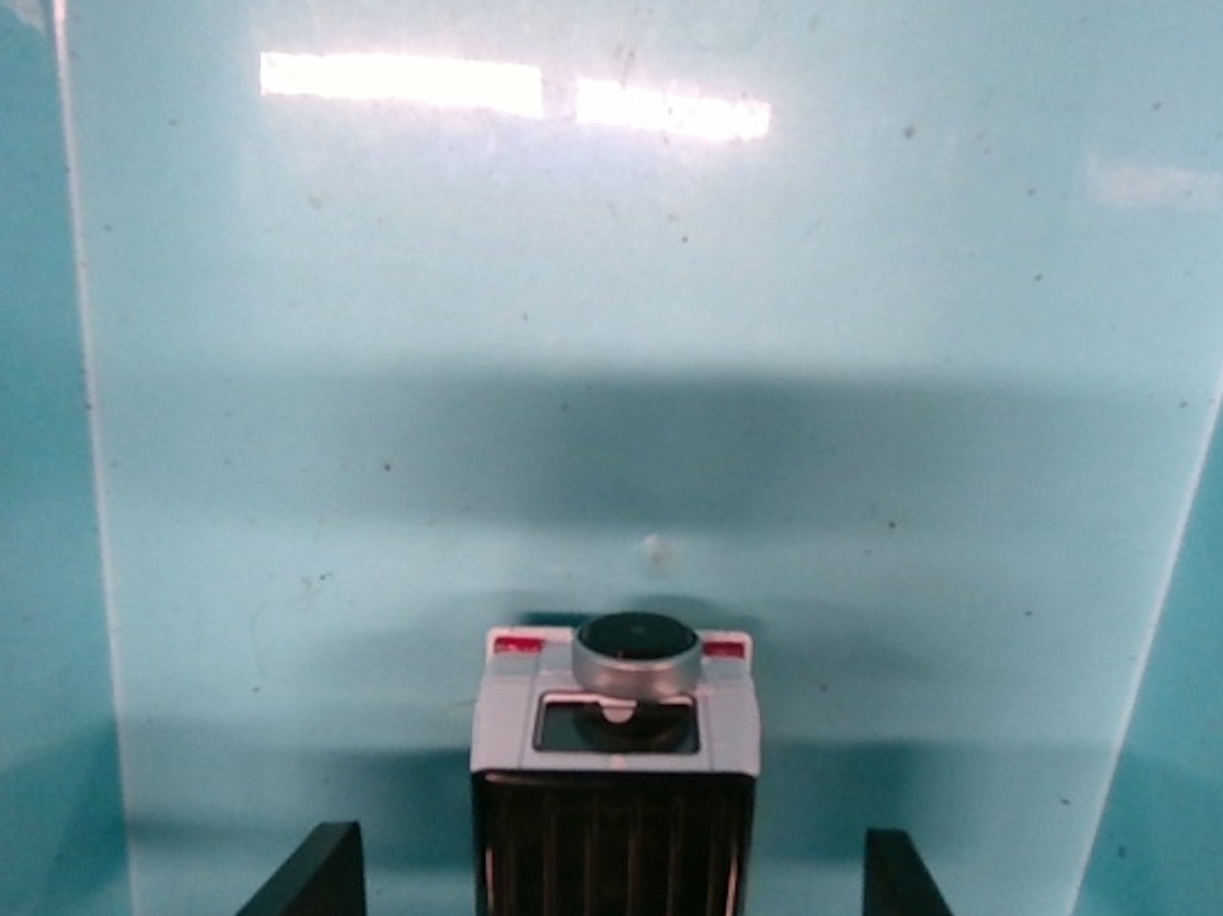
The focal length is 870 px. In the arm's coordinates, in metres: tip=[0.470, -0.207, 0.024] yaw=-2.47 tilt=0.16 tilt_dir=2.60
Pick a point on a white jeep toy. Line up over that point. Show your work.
White jeep toy: pixel (618, 827)
Spot straight below the gripper: (621, 852)
Offset right in the picture ≈ -0.001 m
Offset up in the picture ≈ 0.023 m
Picture right, in the arm's axes = (cos(yaw), sin(yaw)) = (cos(-2.47), sin(-2.47)) = (-0.783, -0.622)
Picture up, in the arm's axes = (-sin(yaw), cos(yaw)) = (0.622, -0.783)
Move = offset right * picture right + offset up * picture up = -0.001 * (-0.783, -0.622) + 0.023 * (0.622, -0.783) = (0.015, -0.017) m
Goal = tip + move = (0.470, -0.207) + (0.015, -0.017) = (0.485, -0.224) m
Length of the move = sqrt(0.015^2 + (-0.017)^2) = 0.023 m
Lined up to begin with (within 0.02 m)? 0.023 >= 0.02, so no
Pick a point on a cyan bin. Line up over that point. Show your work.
Cyan bin: pixel (631, 335)
Spot straight below the gripper: (621, 852)
Offset right in the picture ≈ 0.004 m
Offset up in the picture ≈ 0.095 m
Picture right, in the arm's axes = (cos(yaw), sin(yaw)) = (cos(-2.47), sin(-2.47)) = (-0.783, -0.622)
Picture up, in the arm's axes = (-sin(yaw), cos(yaw)) = (0.622, -0.783)
Move = offset right * picture right + offset up * picture up = 0.004 * (-0.783, -0.622) + 0.095 * (0.622, -0.783) = (0.056, -0.077) m
Goal = tip + move = (0.470, -0.207) + (0.056, -0.077) = (0.526, -0.284) m
Length of the move = sqrt(0.056^2 + (-0.077)^2) = 0.095 m
Lined up to begin with (within 0.02 m)? 0.095 >= 0.02, so no
